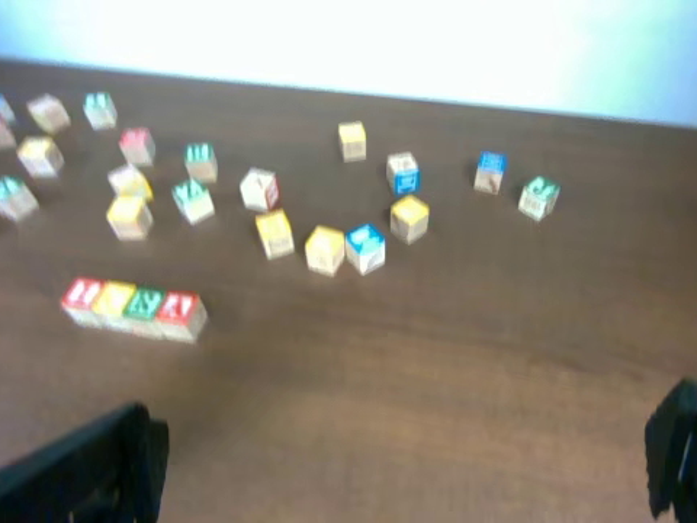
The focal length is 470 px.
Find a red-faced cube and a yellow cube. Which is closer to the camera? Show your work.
Red-faced cube: pixel (182, 313), depth ~ 41.4 cm
Yellow cube: pixel (273, 224), depth ~ 48.4 cm
Depths: 41.4 < 48.4
Answer: red-faced cube
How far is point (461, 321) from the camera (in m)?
0.446
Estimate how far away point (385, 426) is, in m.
0.379
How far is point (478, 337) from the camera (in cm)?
43.4
